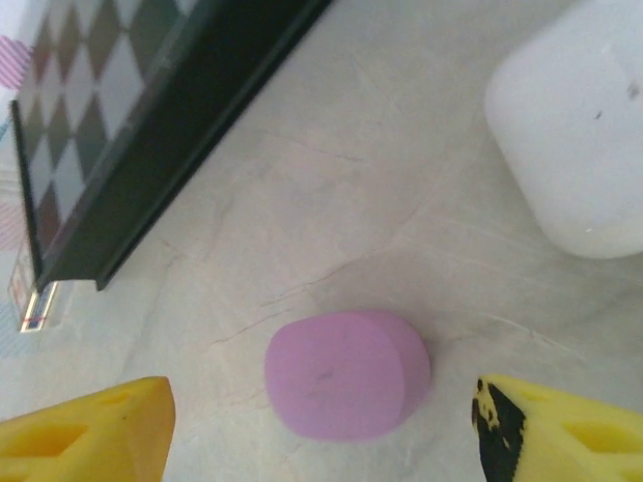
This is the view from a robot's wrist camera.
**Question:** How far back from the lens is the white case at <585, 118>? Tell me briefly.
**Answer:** Somewhere near 0.09 m.

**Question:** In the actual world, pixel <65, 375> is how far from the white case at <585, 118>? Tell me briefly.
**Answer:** Straight line: 0.41 m.

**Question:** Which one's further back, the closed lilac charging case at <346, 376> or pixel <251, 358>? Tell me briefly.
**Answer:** Pixel <251, 358>, I'd say.

